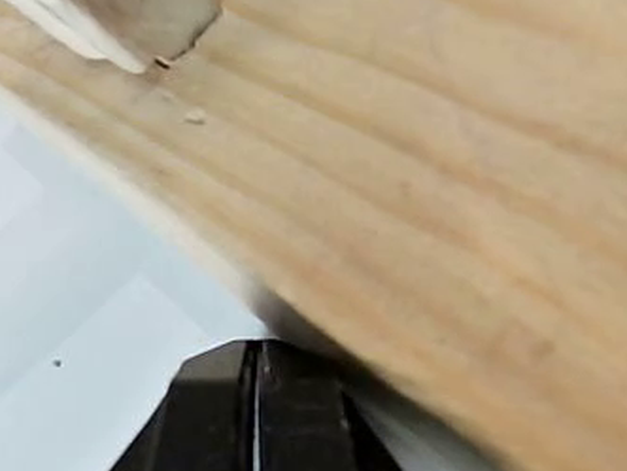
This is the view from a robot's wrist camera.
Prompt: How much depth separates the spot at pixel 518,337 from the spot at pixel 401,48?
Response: approx. 23 mm

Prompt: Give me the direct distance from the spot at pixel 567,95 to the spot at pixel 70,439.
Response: approx. 97 mm

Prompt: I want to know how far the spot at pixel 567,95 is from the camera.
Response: approx. 79 mm

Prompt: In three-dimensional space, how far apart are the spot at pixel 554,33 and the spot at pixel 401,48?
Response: approx. 20 mm

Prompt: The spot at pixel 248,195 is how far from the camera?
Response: approx. 87 mm

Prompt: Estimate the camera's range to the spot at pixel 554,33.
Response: approx. 84 mm

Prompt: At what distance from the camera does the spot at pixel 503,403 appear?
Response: approx. 64 mm

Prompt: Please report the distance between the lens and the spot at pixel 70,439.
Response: approx. 100 mm

